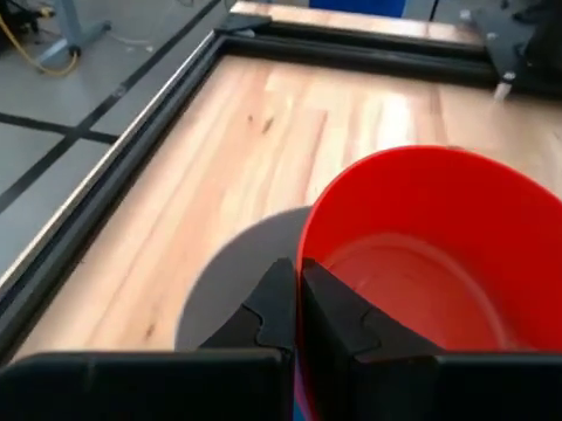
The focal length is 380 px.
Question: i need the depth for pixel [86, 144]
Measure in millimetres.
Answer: 1665 mm

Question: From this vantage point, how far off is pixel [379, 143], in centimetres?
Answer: 35 cm

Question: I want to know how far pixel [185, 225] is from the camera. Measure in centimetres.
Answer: 26 cm

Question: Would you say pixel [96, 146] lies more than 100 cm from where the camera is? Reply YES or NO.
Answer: YES

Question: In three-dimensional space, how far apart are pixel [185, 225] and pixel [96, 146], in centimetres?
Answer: 161 cm

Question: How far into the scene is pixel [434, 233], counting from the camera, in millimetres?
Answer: 155 mm

